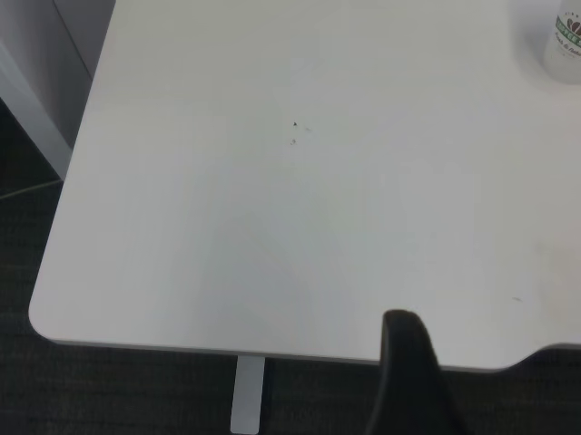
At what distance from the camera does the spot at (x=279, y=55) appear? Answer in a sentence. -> The spot at (x=279, y=55) is at a depth of 614 mm.
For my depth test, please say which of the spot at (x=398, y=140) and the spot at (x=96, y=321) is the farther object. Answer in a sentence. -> From the camera's viewpoint, the farther of the spot at (x=398, y=140) and the spot at (x=96, y=321) is the spot at (x=398, y=140).
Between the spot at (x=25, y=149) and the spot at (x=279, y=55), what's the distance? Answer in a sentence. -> Taking depth into account, the spot at (x=25, y=149) and the spot at (x=279, y=55) are 1137 mm apart.
